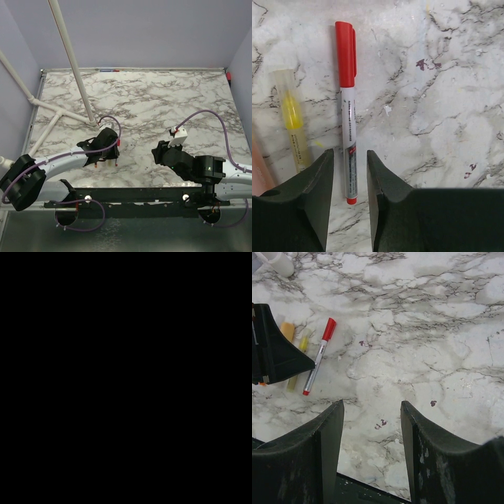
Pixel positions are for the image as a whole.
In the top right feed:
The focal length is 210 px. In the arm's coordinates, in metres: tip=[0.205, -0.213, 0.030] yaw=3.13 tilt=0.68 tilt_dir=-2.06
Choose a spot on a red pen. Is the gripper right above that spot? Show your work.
Red pen: at (347, 107)
Going straight down, the gripper lands at: (346, 149)
Offset right in the image ≈ 0.002 m
Offset up in the image ≈ 0.033 m
Image right, in the arm's axes = (cos(yaw), sin(yaw)) = (cos(3.13), sin(3.13)) = (-1.000, 0.012)
Image up, in the arm's axes = (-sin(yaw), cos(yaw)) = (-0.012, -1.000)
Move = offset right × image right + offset up × image up = 0.002 × (-1.000, 0.012) + 0.033 × (-0.012, -1.000) = (-0.002, -0.033) m
Target = tip + move = (0.205, -0.213) + (-0.002, -0.033) = (0.203, -0.246) m
Length of the move = √((-0.002)² + (-0.033)²) = 0.033 m
Lined up (within 0.02 m)? 0.033 ≥ 0.02, so no
